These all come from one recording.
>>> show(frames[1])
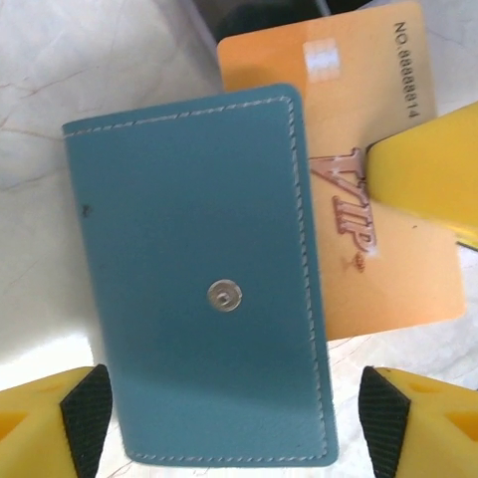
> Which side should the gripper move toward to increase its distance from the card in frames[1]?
left
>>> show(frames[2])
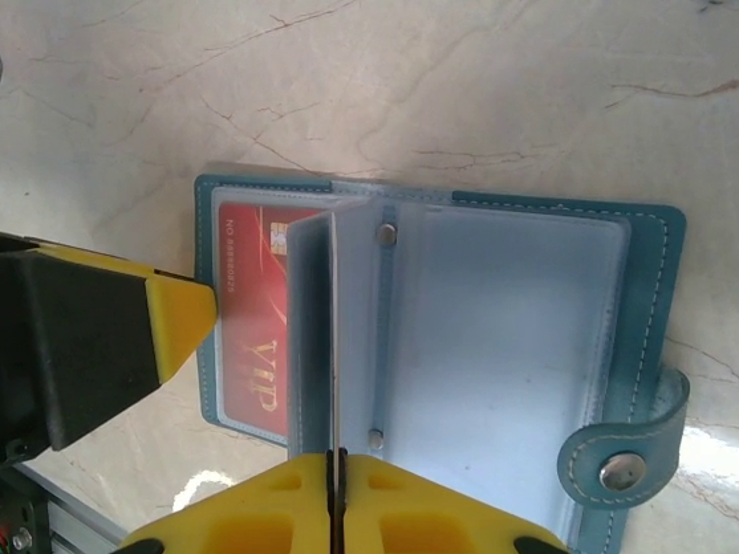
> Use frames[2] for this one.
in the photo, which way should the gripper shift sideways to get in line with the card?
left
